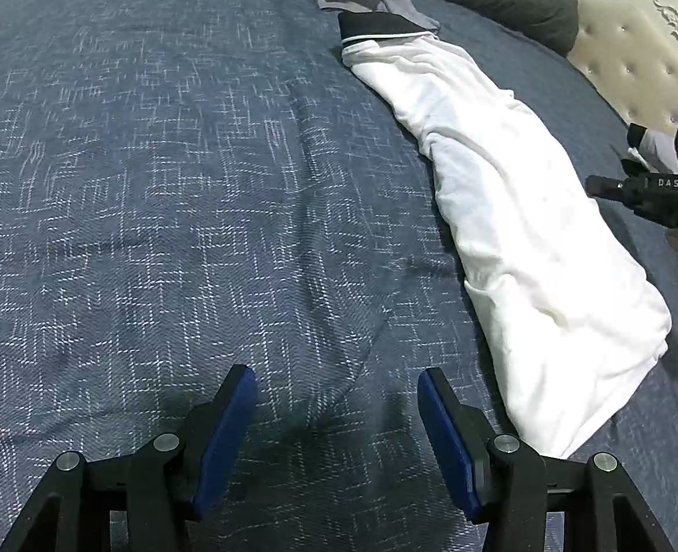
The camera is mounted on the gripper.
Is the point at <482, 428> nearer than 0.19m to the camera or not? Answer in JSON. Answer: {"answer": true}
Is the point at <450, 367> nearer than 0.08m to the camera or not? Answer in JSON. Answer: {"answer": false}
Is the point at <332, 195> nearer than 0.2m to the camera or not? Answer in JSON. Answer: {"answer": true}
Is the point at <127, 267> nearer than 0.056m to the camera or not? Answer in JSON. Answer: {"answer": false}
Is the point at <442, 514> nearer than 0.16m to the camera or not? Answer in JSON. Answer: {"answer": true}
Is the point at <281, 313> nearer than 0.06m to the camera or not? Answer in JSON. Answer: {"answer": false}
